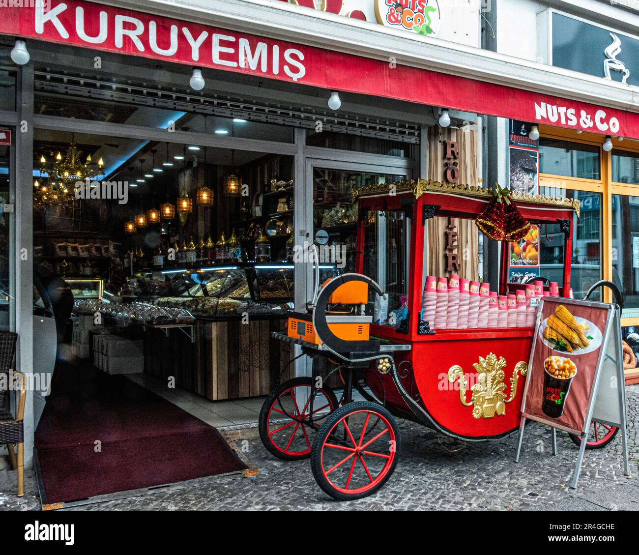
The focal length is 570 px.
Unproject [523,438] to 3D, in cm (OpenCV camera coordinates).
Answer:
(202, 159, 563)

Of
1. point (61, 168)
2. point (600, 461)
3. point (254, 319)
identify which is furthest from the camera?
point (61, 168)

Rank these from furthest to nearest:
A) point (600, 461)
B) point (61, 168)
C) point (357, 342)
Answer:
point (61, 168)
point (600, 461)
point (357, 342)

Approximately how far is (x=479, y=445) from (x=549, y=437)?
2.61 feet

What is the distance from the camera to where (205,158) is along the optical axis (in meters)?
7.85

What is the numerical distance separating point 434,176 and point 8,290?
15.0 feet

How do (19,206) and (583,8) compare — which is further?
(583,8)

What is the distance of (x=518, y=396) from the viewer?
4.88 metres

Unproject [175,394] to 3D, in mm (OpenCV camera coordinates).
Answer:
(-1739, 1421, 6895)

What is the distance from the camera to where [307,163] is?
6020mm

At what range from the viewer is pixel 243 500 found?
13.3 feet

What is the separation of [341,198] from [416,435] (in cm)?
261

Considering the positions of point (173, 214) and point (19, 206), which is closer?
point (19, 206)

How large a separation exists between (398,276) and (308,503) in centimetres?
330

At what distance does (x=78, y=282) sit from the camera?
1167 centimetres

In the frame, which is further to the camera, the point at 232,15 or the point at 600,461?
the point at 600,461

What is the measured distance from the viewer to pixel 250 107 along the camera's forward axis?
18.1ft

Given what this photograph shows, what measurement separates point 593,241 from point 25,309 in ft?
24.0

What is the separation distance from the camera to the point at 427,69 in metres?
5.10

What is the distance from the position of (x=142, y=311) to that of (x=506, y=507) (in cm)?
545

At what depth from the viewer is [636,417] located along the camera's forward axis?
640cm

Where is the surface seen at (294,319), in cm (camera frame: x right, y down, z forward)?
(-20, 33, 446)

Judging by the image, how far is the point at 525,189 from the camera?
24.1 ft
